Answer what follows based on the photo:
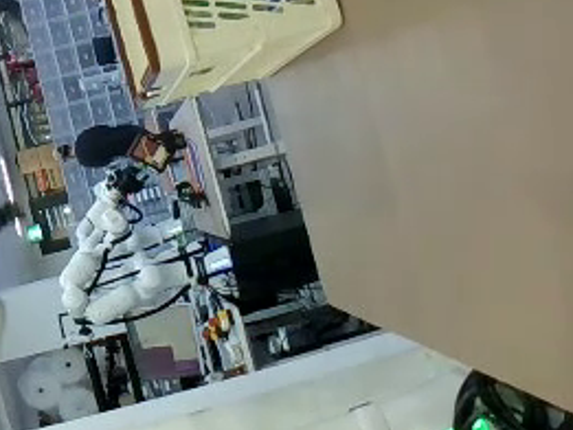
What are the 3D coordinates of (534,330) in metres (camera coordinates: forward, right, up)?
(0.545, 0.178, -0.080)

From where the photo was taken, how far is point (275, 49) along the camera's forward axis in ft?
2.67

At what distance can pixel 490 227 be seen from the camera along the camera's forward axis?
0.58 m

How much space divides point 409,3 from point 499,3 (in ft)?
0.46

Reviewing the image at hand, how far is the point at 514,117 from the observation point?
505 mm

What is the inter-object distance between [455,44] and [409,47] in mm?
87

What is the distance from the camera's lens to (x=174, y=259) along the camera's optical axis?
345.5cm

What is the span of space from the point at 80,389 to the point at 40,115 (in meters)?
1.89

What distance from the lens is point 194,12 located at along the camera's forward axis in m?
0.74

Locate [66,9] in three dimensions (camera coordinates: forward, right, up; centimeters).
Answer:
(525.2, -149.4, 143.7)

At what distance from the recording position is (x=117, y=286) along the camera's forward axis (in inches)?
135.22

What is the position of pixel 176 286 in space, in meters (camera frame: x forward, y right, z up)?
(3.456, -0.476, -0.313)

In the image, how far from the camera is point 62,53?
524.0 cm

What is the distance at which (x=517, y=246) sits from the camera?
1.796ft

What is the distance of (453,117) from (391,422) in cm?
49.5

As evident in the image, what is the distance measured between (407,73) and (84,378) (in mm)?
4368

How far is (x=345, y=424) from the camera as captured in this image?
3.199ft
